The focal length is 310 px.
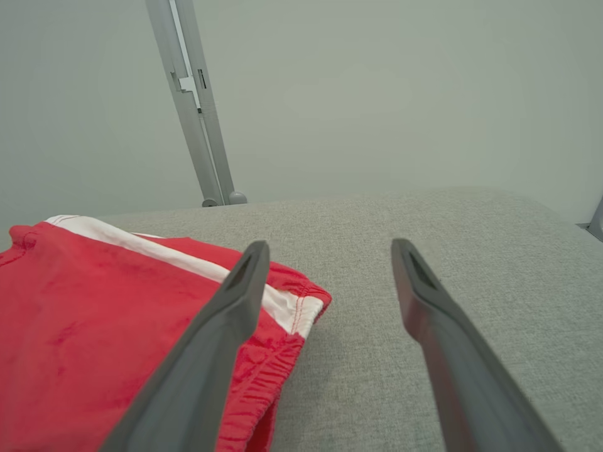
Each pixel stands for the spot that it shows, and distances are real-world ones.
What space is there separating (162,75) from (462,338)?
0.68 m

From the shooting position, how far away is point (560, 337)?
0.631 feet

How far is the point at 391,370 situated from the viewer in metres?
0.19

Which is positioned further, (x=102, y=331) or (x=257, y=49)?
(x=257, y=49)

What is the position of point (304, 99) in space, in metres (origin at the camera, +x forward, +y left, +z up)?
(0.626, -0.008, 0.256)

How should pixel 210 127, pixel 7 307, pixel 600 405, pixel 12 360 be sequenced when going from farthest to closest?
pixel 210 127, pixel 7 307, pixel 12 360, pixel 600 405

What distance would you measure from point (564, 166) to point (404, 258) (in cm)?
85.7

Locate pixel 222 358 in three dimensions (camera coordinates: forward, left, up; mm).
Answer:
(72, 18, -30)

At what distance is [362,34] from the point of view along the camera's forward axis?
1.847 ft

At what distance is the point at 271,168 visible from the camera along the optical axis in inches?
27.77

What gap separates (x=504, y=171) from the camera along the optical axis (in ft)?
2.30

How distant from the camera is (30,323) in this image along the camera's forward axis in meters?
0.22

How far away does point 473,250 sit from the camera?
27.8cm

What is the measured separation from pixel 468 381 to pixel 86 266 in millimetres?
285

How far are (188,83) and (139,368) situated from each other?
0.57 m

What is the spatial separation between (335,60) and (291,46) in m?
0.09

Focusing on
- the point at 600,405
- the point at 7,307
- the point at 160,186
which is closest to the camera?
the point at 600,405

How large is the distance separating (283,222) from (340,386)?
0.20m

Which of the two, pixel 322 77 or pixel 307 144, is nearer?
pixel 322 77

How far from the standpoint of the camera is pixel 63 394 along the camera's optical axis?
170mm

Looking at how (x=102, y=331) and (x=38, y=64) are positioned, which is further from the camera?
(x=38, y=64)

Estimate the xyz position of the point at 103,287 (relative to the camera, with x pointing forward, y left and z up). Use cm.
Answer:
(23.5, 14.6, -4.6)

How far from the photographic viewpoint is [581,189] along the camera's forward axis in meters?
0.72
